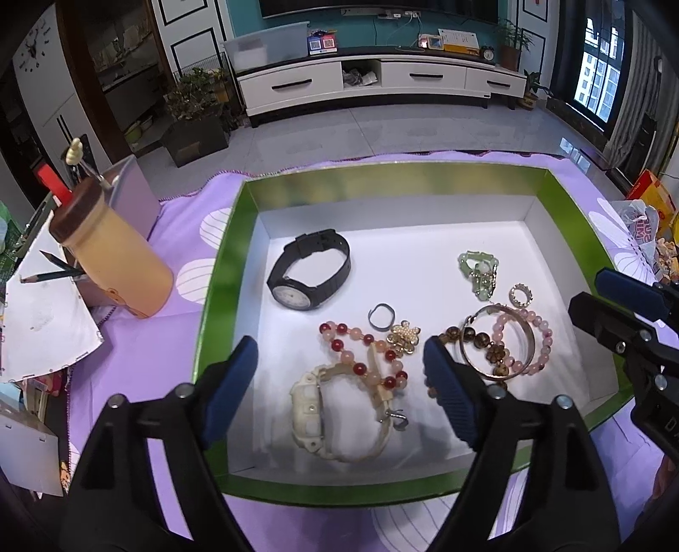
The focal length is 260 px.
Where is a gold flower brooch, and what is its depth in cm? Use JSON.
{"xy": [403, 338], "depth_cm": 17.0}
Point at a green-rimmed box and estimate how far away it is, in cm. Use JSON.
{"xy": [221, 272], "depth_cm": 14.7}
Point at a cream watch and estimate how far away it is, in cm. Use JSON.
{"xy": [314, 414], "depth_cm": 12.1}
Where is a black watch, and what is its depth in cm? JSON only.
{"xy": [312, 274], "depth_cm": 21.9}
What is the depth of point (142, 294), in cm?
19.4
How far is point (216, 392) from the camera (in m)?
0.071
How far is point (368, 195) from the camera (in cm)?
20.7
